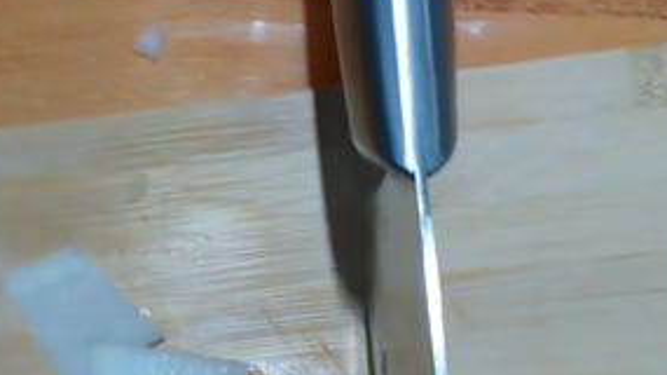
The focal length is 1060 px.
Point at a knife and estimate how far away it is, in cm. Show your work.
Location: (408, 108)
Endpoints: (350, 107), (455, 101)
Size in the image = √((455 - 350)² + (107 - 101)²) = 105 px
Physical size ≈ 1.8 cm
Distance from the camera = focal length × physical size / size in the image = 1060 × 1.8 / 105 = 18.2 cm
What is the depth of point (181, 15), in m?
0.309
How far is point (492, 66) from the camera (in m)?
0.280
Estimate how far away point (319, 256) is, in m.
0.272
